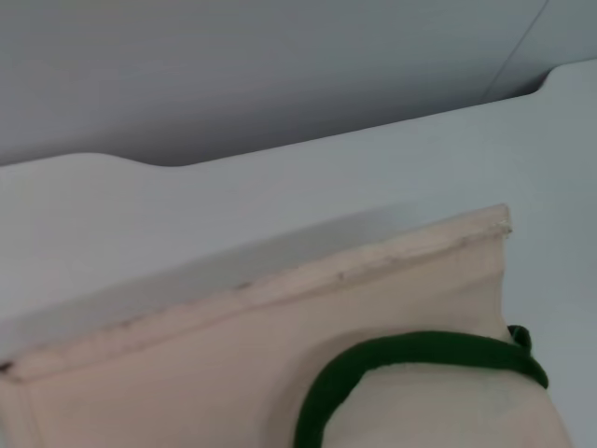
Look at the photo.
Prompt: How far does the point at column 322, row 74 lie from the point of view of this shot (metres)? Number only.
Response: 0.376

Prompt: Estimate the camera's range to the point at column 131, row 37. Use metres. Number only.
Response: 0.291

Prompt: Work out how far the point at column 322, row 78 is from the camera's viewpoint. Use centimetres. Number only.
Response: 37.9

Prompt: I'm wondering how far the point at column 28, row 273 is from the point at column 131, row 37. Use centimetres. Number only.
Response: 13.2

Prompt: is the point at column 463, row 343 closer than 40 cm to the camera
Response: yes

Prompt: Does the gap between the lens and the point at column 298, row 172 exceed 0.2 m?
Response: yes

